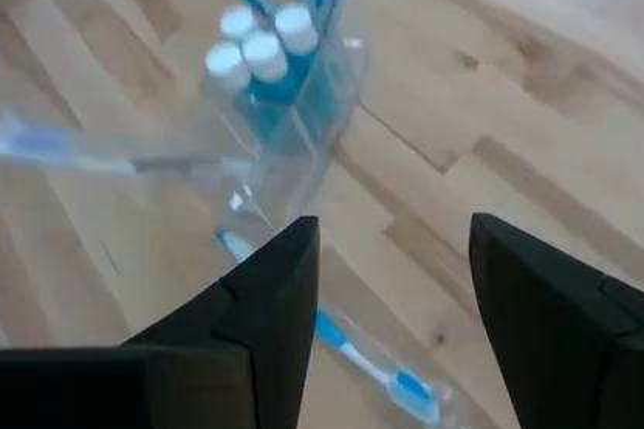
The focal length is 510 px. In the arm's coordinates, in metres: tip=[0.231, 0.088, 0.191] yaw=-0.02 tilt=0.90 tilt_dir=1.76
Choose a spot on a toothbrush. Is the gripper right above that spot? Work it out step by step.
Toothbrush: pixel (409, 392)
Spot straight below the gripper: (468, 361)
Gap right in the picture ~ -0.034 m
Gap up in the picture ~ -0.016 m
Picture right, in the arm's axes = (cos(yaw), sin(yaw)) = (cos(-0.02), sin(-0.02)) = (1.000, -0.020)
Picture up, in the arm's axes = (-sin(yaw), cos(yaw)) = (0.020, 1.000)
Move = gap right * picture right + gap up * picture up = -0.034 * (1.000, -0.020) + (-0.016) * (0.020, 1.000) = (-0.034, -0.015) m
Target = tip + move = (0.231, 0.088) + (-0.034, -0.015) = (0.197, 0.073) m
Length of the move = sqrt((-0.034)**2 + (-0.015)**2) = 0.037 m
Lined up (within 0.02 m)? 0.037 >= 0.02, so no
